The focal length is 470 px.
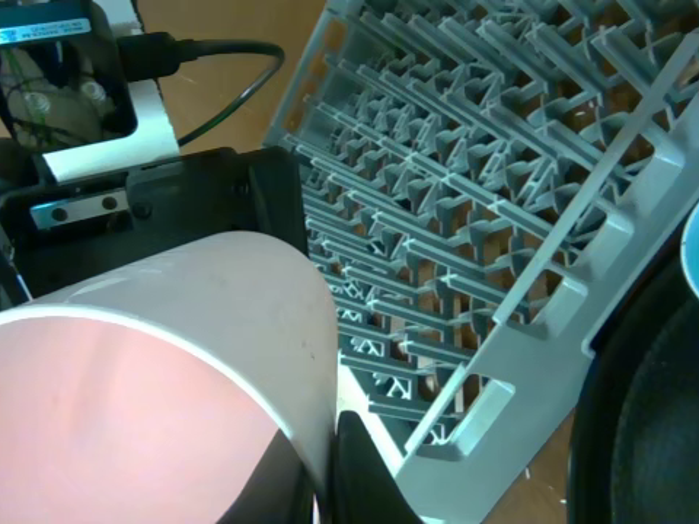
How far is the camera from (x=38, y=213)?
187 mm

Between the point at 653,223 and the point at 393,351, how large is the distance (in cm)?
25.8

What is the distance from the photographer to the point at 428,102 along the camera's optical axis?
491 mm

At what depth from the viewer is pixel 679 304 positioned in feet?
0.910

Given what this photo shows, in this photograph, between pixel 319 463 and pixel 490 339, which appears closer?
pixel 319 463

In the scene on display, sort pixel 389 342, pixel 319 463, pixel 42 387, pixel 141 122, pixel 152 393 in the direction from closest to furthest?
pixel 319 463 < pixel 42 387 < pixel 152 393 < pixel 141 122 < pixel 389 342

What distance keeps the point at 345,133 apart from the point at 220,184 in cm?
46.9

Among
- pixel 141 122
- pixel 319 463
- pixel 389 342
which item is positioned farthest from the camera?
pixel 389 342

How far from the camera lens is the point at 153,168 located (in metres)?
0.196

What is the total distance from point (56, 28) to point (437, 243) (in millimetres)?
340

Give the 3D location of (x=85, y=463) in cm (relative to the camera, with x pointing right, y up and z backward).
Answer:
(-6.3, -4.8, -10.8)

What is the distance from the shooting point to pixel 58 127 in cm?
16.6

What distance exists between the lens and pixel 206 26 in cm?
72.5

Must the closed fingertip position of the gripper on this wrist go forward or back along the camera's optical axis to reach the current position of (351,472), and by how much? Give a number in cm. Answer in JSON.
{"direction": "back", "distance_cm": 2.8}

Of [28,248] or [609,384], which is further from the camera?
[609,384]

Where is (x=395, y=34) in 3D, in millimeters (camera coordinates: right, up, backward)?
(53, 267, -556)

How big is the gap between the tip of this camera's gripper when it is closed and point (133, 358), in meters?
0.056

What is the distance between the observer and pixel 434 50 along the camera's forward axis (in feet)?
1.678

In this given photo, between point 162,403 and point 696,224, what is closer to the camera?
point 162,403

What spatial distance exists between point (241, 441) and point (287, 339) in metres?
0.054

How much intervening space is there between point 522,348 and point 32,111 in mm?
258

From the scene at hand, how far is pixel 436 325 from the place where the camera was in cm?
40.5

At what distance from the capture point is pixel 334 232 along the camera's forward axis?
520 mm

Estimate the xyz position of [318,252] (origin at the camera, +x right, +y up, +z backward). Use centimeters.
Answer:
(-3.7, 1.1, -55.4)

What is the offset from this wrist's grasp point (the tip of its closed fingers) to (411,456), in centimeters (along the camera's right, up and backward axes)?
(4.3, -8.1, -18.9)

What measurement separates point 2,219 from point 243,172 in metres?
0.099

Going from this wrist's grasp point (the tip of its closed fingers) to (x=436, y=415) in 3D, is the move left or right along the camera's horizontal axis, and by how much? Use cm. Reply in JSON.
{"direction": "right", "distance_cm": 5.6}
